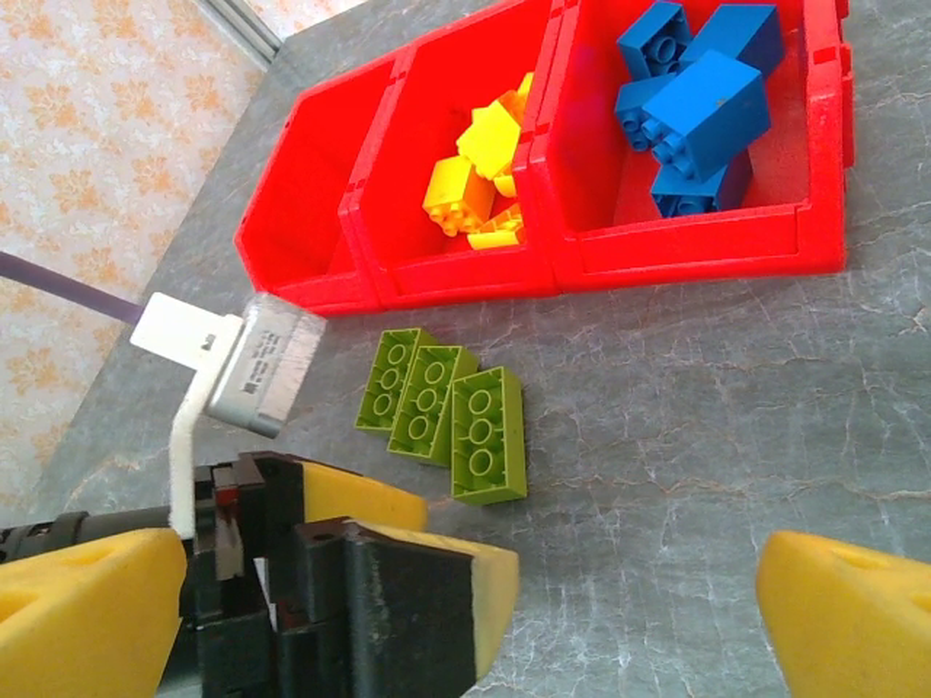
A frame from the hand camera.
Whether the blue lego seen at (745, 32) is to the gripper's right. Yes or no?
yes
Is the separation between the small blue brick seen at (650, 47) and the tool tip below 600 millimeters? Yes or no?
yes
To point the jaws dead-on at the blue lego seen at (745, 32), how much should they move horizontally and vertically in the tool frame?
138 millimeters right; 90 millimeters up
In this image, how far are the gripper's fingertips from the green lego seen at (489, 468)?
roughly 177 millimeters
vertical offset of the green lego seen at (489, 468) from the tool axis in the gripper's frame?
98 millimeters down
